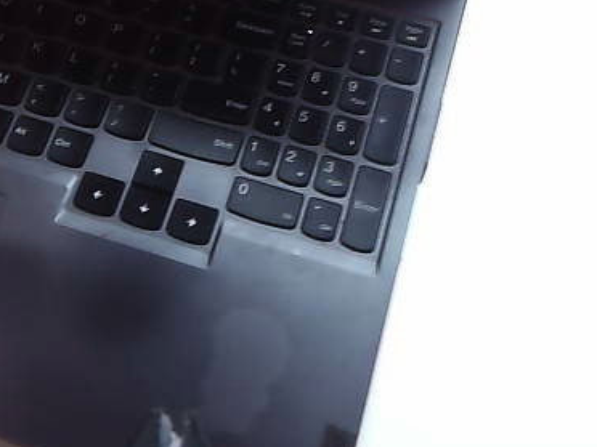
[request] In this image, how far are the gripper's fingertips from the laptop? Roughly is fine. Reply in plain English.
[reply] Around 26 centimeters to the laptop.
